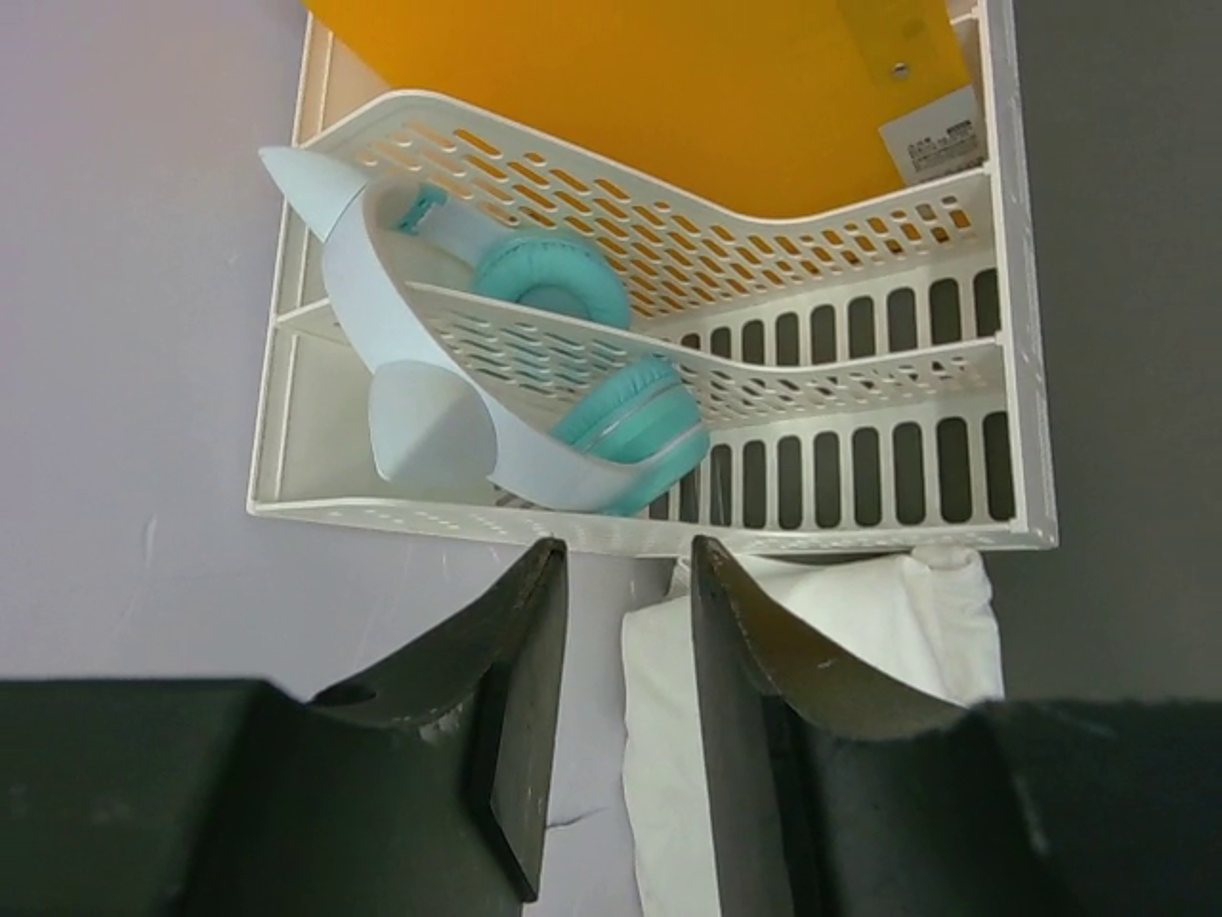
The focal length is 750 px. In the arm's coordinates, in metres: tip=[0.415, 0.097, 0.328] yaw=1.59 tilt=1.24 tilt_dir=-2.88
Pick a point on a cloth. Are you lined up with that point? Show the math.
Cloth: at (913, 612)
Going straight down, the gripper lands at: (973, 630)
Error right in the image ~ -0.021 m
Error up in the image ~ 0.008 m
Image right, in the arm's axes = (cos(yaw), sin(yaw)) = (cos(1.59), sin(1.59)) = (-0.019, 1.000)
Image up, in the arm's axes = (-sin(yaw), cos(yaw)) = (-1.000, -0.019)
Move = error right * image right + error up * image up = -0.021 * (-0.019, 1.000) + 0.008 * (-1.000, -0.019) = (-0.008, -0.021) m
New position = tip + move = (0.415, 0.097) + (-0.008, -0.021) = (0.407, 0.076) m
Length of the move = sqrt((-0.008)**2 + (-0.021)**2) = 0.022 m
Lined up (within 0.02 m)? 0.022 >= 0.02, so no
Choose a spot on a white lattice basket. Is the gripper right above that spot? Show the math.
White lattice basket: at (923, 362)
Going straight down, the gripper lands at: (973, 630)
Error right in the image ~ 0.009 m, ignoring height (the point only appears left of the landing spot because of the viewpoint)
Error up in the image ~ 0.119 m
Image right, in the arm's axes = (cos(yaw), sin(yaw)) = (cos(1.59), sin(1.59)) = (-0.019, 1.000)
Image up, in the arm's axes = (-sin(yaw), cos(yaw)) = (-1.000, -0.019)
Move = error right * image right + error up * image up = 0.009 * (-0.019, 1.000) + 0.119 * (-1.000, -0.019) = (-0.119, 0.007) m
New position = tip + move = (0.415, 0.097) + (-0.119, 0.007) = (0.296, 0.104) m
Length of the move = sqrt((-0.119)**2 + 0.007**2) = 0.119 m
Lined up (within 0.02 m)? 0.119 >= 0.02, so no
